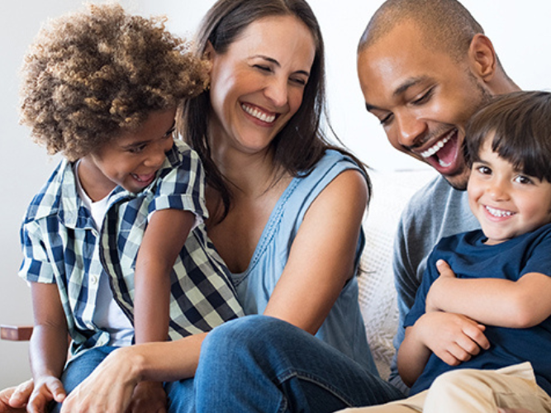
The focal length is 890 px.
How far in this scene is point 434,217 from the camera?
162cm

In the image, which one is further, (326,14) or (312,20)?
(326,14)

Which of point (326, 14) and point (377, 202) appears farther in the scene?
point (326, 14)

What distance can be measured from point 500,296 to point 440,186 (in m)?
0.49

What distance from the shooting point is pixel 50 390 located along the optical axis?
138 cm

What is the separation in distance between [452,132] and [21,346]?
2.19m

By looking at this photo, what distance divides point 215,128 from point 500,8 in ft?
2.83

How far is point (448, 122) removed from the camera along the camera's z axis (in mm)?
1511

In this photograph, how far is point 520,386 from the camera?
42.6 inches

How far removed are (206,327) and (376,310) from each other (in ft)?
1.80

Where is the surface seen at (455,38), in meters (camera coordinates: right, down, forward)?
(0.31, -0.29, 1.55)

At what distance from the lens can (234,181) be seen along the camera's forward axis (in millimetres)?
1669

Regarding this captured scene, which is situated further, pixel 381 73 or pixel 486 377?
pixel 381 73

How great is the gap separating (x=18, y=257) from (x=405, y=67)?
2.08 meters

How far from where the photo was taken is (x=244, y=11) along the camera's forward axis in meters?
1.56

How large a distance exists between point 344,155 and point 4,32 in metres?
2.01

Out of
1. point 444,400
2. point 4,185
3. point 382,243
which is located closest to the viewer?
point 444,400

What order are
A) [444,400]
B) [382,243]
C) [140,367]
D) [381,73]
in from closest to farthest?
[444,400] < [140,367] < [381,73] < [382,243]

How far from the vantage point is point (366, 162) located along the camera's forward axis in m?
2.54

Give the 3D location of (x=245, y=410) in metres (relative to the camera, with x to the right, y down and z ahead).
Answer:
(-0.04, 0.25, 1.11)

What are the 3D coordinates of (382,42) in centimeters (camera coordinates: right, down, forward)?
(18, -28, 154)

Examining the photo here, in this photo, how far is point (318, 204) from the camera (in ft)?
4.93

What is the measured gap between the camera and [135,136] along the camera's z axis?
1366 mm
